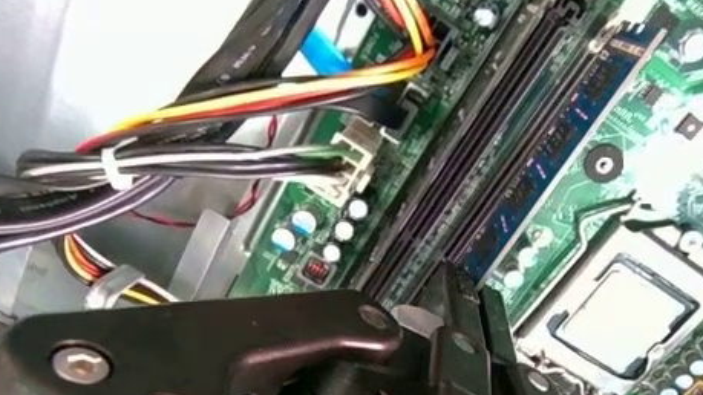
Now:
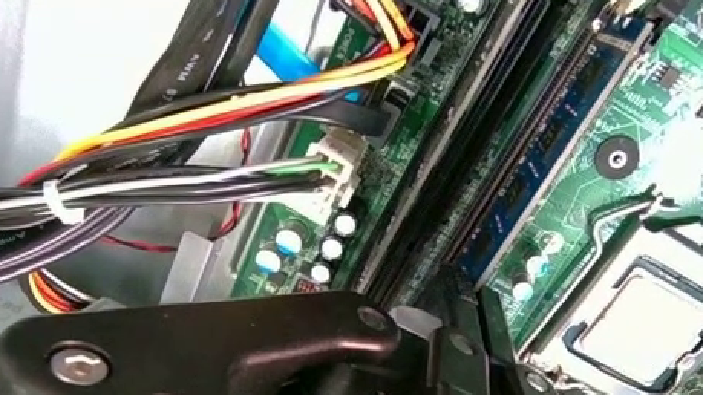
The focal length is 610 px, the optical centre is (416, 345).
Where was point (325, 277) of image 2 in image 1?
[335, 257]
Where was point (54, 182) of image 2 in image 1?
[111, 150]
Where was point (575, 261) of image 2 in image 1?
[561, 254]
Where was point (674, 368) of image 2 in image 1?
[645, 357]
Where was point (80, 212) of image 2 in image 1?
[129, 178]
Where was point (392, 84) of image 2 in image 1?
[410, 85]
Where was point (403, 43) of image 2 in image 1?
[426, 49]
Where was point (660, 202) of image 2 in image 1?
[639, 206]
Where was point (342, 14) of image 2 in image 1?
[369, 19]
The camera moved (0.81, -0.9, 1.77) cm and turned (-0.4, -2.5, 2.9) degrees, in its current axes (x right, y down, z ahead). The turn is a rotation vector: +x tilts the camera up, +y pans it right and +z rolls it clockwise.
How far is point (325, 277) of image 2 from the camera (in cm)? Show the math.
In image 1: (335, 257)
Lens distortion: small
Corrected for the turn = (335, 257) rotated by (0.4, 2.5, -2.9) degrees = (357, 257)
Shift in x = 357 - 325 = 32 px
Pixels from centre = 357 - 416 = -59 px
Depth = (focal length × move right - pixels from centre × move ahead) / shift = (610 × 0.81 - (-59) × 1.77) / 32 = (494.1 - (-104.43)) / 32 = 598.53 / 32 = 18.7 cm
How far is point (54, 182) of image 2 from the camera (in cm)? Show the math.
In image 1: (111, 150)
Lens distortion: small
Corrected for the turn = (111, 150) rotated by (0.4, 2.5, -2.9) degrees = (134, 164)
Shift in x = 134 - 54 = 80 px
Pixels from centre = 134 - 416 = -282 px
Depth = (focal length × move right - pixels from centre × move ahead) / shift = (610 × 0.81 - (-282) × 1.77) / 80 = (494.1 - (-499.14)) / 80 = 993.24 / 80 = 12.4 cm
